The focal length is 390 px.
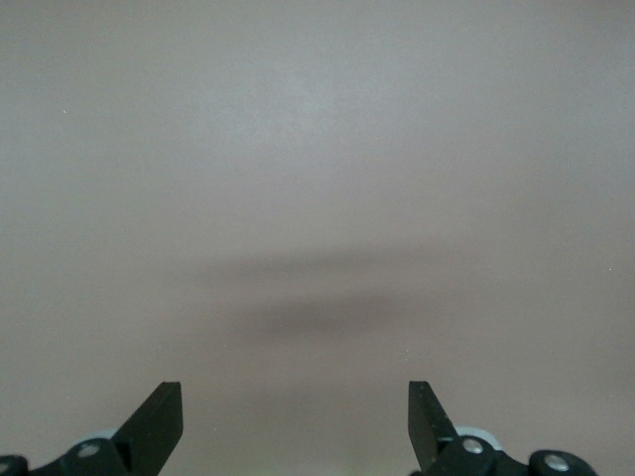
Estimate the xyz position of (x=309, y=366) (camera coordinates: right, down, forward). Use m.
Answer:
(-0.018, 0.198, 0.612)

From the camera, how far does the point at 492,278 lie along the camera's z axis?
591mm

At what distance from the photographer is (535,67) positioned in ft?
1.747

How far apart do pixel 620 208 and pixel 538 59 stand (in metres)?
0.257

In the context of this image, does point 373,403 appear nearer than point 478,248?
No

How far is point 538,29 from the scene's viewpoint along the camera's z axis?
0.523 metres

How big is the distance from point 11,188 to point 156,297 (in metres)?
0.256

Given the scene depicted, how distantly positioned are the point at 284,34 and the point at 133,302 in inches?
17.72

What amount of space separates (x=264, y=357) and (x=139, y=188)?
1.041 feet

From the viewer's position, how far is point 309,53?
0.523 metres

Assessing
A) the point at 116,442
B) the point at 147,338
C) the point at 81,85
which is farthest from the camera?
the point at 147,338

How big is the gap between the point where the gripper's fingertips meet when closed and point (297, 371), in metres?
0.473

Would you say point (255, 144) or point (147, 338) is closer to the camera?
point (255, 144)

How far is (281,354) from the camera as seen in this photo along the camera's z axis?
60.8cm

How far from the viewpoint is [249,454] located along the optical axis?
64.1 cm

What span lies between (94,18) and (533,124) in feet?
2.042

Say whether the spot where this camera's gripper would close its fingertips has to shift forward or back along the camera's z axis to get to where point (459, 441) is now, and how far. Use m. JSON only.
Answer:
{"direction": "back", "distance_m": 0.057}

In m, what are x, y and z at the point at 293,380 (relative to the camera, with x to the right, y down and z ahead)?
(-0.044, 0.222, 0.616)

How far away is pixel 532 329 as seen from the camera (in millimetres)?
608

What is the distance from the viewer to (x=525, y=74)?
53.4cm

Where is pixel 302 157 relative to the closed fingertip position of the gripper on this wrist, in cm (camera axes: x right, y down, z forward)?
(-1.6, -18.4, 38.6)

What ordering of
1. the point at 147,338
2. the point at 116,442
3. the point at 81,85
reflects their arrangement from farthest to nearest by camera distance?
the point at 147,338
the point at 81,85
the point at 116,442

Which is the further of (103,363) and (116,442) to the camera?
(103,363)

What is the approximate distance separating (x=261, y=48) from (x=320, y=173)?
0.187m

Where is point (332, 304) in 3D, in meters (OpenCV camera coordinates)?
(0.019, 0.097, 0.594)

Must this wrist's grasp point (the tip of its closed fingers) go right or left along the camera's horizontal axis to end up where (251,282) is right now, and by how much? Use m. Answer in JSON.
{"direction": "left", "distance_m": 0.095}

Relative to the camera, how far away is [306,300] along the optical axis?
0.592 metres
